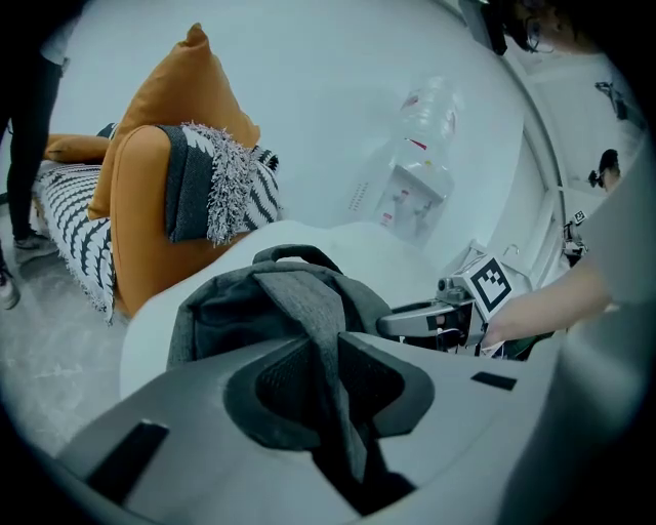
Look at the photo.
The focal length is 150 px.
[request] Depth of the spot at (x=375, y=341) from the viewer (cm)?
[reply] 8.1 centimeters
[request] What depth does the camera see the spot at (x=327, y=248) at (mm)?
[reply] 345 millimeters
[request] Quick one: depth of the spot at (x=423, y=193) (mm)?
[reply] 476 millimeters
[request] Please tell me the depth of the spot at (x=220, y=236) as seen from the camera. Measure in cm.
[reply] 23.9 centimeters
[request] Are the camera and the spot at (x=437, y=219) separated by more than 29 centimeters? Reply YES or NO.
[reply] YES
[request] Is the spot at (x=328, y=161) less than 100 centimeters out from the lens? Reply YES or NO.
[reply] YES
